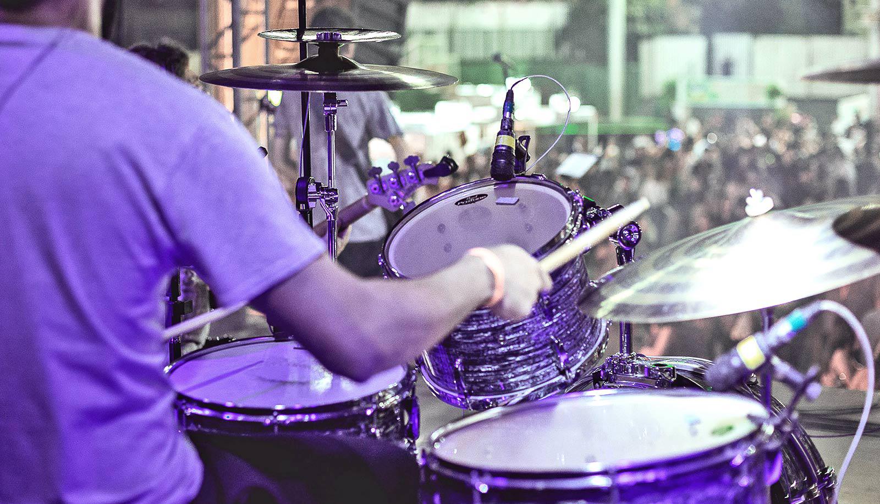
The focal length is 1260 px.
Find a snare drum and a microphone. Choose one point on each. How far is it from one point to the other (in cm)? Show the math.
Snare drum: pixel (290, 395), depth ≈ 178.7 cm
Microphone: pixel (758, 349), depth ≈ 140.9 cm
Gap in the image plane ≈ 57.5 cm
Depth gap = 178.7 − 140.9 = 37.8 cm
Total distance = √(gap in the image plane² + depth gap²) = √(57.5² + 37.8²) = 68.8 cm
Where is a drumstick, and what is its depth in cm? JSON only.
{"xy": [593, 235], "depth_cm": 157.2}
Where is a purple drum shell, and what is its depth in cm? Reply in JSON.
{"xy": [485, 336], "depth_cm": 192.9}
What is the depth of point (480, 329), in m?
1.92
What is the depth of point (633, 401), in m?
1.60
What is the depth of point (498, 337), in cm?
192.8
